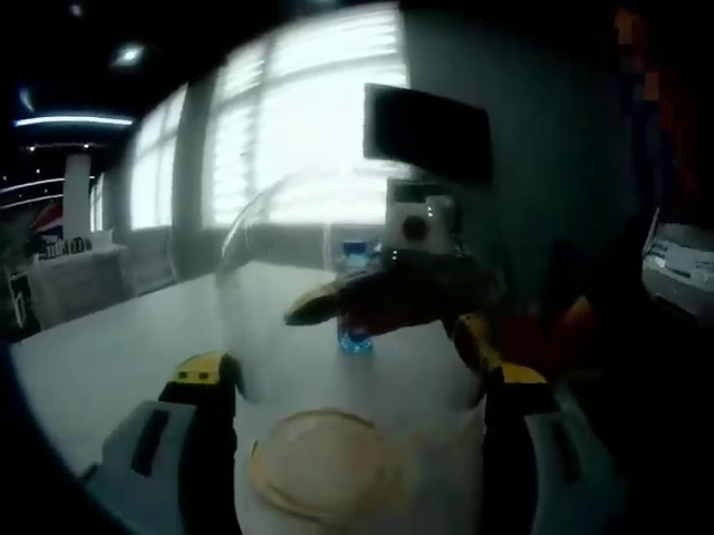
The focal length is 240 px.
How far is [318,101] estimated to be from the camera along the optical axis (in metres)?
1.262

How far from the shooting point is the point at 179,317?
0.502m

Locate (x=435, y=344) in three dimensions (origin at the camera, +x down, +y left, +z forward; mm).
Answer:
(181, -155, 464)

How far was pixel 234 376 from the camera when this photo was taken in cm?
8.1

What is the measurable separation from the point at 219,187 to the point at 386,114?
152.3 cm

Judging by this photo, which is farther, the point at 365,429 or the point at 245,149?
the point at 245,149

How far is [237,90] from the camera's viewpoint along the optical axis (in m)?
1.431

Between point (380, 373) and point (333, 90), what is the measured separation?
154.7 centimetres

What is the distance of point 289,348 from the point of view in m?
0.446

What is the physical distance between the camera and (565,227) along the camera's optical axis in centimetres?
93.0

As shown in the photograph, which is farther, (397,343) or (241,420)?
(397,343)

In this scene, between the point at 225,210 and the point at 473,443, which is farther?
the point at 225,210

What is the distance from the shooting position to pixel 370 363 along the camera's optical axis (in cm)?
40.6

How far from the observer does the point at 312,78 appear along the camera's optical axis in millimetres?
1238

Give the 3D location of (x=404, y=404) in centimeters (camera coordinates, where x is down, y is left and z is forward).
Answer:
(21.1, -6.1, 29.6)

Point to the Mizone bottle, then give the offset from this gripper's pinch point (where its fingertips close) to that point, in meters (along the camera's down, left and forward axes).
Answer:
(356, 344), offset (0.119, 0.010, 0.325)

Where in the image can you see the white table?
(100, 357)

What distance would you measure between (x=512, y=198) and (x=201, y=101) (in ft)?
9.212

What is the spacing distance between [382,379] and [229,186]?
5.933ft

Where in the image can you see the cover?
(357,268)
